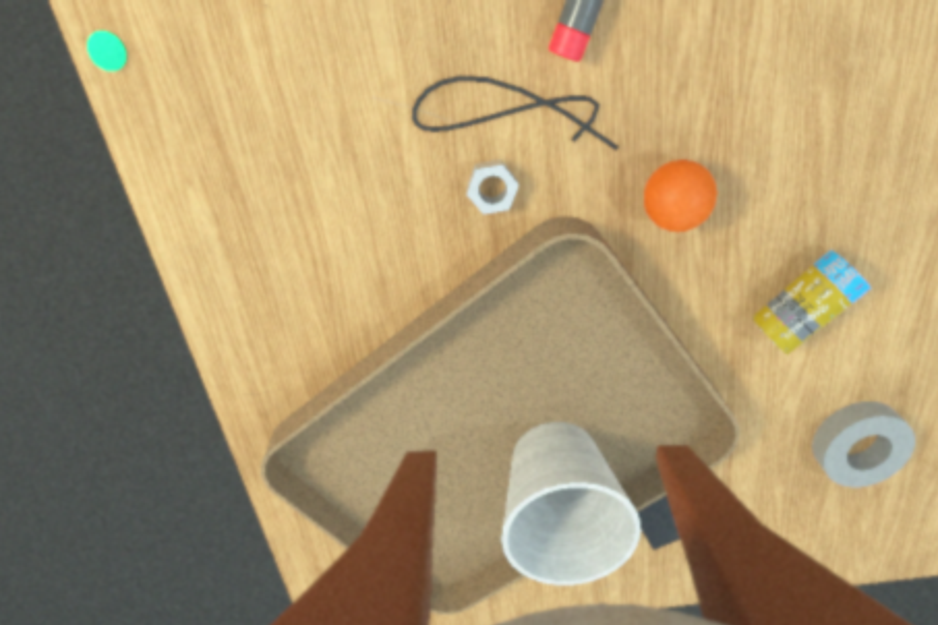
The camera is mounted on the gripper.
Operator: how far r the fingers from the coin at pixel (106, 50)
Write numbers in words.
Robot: Thirty-five centimetres.
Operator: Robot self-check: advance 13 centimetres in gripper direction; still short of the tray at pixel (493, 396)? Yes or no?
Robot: Yes.
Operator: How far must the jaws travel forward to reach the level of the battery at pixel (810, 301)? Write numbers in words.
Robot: Twenty-five centimetres.
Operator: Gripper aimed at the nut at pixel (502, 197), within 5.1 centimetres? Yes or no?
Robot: Yes.
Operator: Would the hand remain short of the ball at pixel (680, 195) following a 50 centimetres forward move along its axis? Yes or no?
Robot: No.
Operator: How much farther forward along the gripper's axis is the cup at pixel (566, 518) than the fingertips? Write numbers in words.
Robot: Twenty-four centimetres.
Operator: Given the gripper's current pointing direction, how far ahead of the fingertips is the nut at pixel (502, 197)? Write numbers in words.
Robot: Twenty-seven centimetres.
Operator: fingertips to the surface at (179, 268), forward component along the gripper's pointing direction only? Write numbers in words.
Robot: Twenty-eight centimetres.
